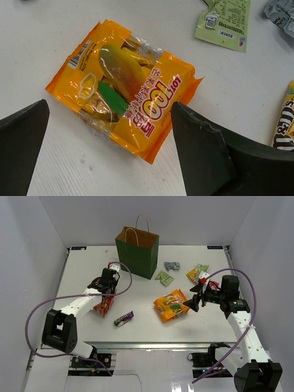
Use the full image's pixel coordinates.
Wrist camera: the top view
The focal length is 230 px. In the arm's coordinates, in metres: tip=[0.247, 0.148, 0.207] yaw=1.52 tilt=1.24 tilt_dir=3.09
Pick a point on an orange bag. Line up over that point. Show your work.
Orange bag: at (124, 87)
Going straight down, the gripper lands at: (112, 133)
Offset right in the image ≈ 0.013 m
Offset up in the image ≈ 0.055 m
Image right, in the arm's axes = (cos(yaw), sin(yaw)) = (cos(1.52), sin(1.52)) = (0.051, 0.999)
Image up, in the arm's axes = (-sin(yaw), cos(yaw)) = (-0.999, 0.051)
Move = offset right · image right + offset up · image up = 0.013 · (0.051, 0.999) + 0.055 · (-0.999, 0.051) = (-0.054, 0.016) m
New position = tip + move = (0.247, 0.148) + (-0.054, 0.016) = (0.193, 0.164) m
Distance to move = √((-0.054)² + 0.016²) = 0.056 m
Lined up to begin with (within 0.02 m)? 0.056 ≥ 0.02, so no
